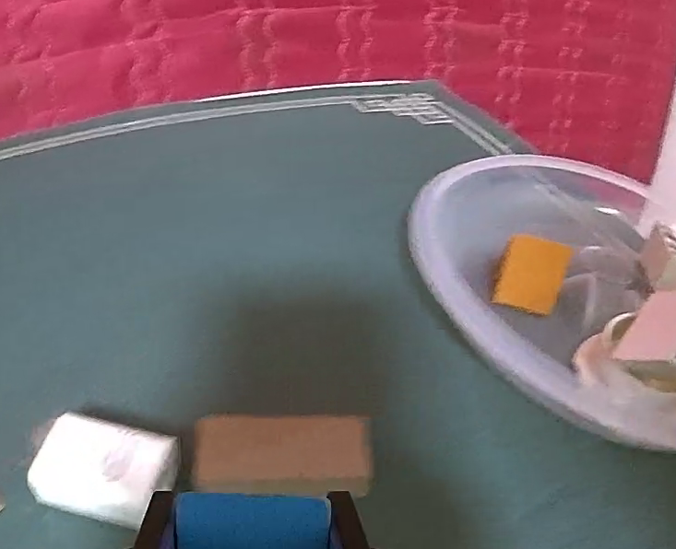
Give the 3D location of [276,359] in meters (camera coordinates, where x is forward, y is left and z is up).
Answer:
(0.238, 0.026, -0.036)

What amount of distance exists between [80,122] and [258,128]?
15.6 centimetres

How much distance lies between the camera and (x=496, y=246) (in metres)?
0.32

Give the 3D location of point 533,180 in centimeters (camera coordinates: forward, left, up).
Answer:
(34.8, -12.6, 6.3)

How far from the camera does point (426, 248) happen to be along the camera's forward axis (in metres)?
0.26

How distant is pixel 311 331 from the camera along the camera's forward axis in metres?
0.26

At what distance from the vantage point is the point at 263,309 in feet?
0.86

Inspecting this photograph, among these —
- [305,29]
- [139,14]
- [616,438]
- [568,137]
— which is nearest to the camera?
[616,438]

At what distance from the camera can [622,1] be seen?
2.043ft

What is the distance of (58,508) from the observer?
0.558 ft

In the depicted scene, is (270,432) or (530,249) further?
(530,249)

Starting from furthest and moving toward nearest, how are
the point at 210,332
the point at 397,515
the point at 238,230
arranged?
the point at 238,230 > the point at 210,332 > the point at 397,515

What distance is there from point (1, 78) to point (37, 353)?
0.30 meters

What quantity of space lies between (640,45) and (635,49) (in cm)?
1.2

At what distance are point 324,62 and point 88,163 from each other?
0.839 feet

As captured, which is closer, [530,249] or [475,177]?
[530,249]

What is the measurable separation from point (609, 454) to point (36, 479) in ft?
0.73

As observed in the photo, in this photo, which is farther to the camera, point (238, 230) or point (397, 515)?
point (238, 230)

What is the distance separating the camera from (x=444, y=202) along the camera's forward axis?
0.969 feet

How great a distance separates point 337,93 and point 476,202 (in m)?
0.24

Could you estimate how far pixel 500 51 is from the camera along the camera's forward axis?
0.60m

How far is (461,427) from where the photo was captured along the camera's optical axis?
21.8cm

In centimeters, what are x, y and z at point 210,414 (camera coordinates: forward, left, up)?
(21.2, 4.9, -5.5)
